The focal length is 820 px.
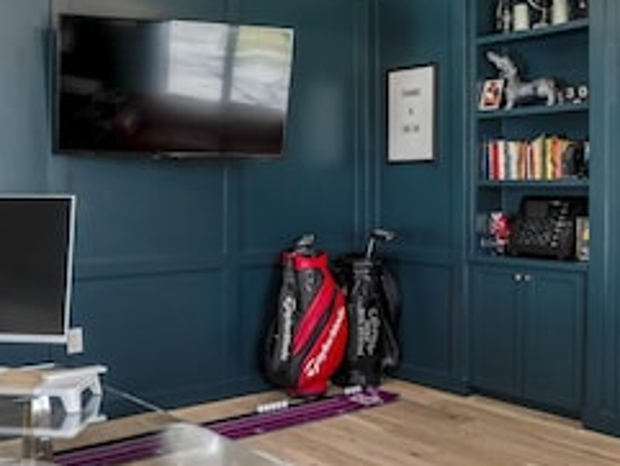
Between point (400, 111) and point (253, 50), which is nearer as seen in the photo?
point (253, 50)

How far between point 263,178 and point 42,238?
206cm

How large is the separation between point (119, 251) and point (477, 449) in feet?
6.63

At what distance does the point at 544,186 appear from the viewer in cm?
454

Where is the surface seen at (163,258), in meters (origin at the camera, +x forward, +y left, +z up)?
(4.39, 0.79, -0.13)

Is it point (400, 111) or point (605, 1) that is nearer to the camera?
point (605, 1)

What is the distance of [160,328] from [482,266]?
183 cm

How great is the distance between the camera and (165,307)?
174 inches

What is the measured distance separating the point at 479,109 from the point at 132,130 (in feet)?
6.42

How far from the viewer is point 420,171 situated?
5.01m

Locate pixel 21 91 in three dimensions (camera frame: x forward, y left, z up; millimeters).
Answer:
(3886, 1382, 681)

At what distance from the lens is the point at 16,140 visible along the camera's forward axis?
12.7 feet

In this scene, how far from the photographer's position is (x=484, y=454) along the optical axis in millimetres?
3786

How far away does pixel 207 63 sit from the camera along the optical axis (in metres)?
4.18

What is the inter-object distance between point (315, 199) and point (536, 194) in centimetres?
131

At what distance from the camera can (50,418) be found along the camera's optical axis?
2.51 meters

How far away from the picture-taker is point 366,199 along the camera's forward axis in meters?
5.29

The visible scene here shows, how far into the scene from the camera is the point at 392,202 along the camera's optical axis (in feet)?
17.0

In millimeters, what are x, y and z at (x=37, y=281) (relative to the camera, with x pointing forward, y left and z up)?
(2835, 946, -166)

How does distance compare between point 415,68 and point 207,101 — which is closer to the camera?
point 207,101

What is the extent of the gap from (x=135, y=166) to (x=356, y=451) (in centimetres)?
183
